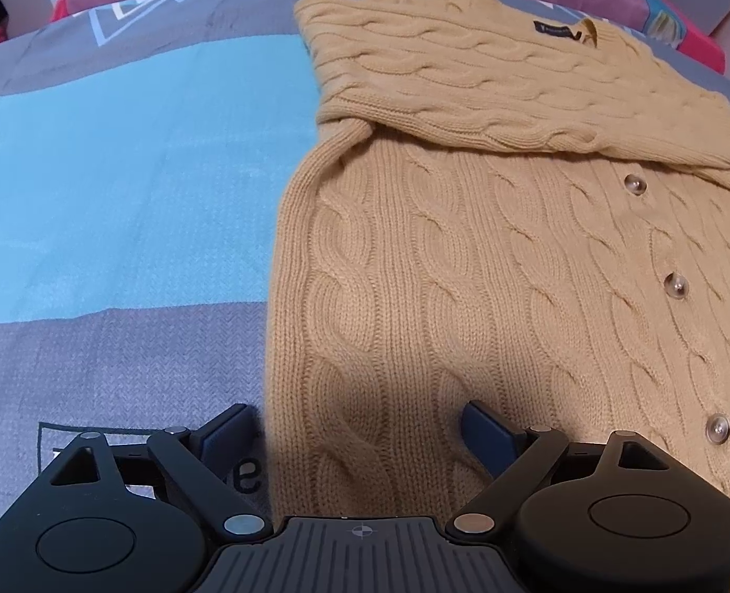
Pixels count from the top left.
Q: Can you tell if the bedsheet at column 109, row 197 is more than 10 centimeters away from the camera? Write 1 for yes and 0 for no.
A: 1
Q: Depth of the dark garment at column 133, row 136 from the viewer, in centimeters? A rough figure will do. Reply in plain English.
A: I can't find the dark garment in this picture.
